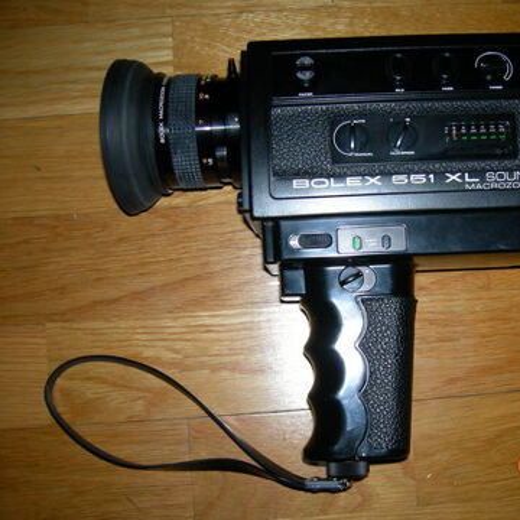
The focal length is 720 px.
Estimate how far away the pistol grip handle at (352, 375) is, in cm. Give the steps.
Endpoints: (358, 266), (359, 461)
Actual span ≈ 11.0 cm
Span in the image = √((359 - 358)² + (461 - 266)²) = 195 px
Distance from the camera = focal length × actual span / span in the image = 720 × 11.0 / 195 = 40.6 cm
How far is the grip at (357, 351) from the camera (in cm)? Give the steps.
Endpoints: (357, 266), (360, 460)
Actual span ≈ 11.0 cm
Span in the image = √((360 - 357)² + (460 - 266)²) = 194 px
Distance from the camera = focal length × actual span / span in the image = 720 × 11.0 / 194 = 40.8 cm
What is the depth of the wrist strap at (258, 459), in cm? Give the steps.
Endpoints: (72, 358), (343, 492)
Actual span ≈ 17.4 cm
Span in the image = √((343 - 72)² + (492 - 358)²) = 302 px
Distance from the camera = focal length × actual span / span in the image = 720 × 17.4 / 302 = 41.5 cm
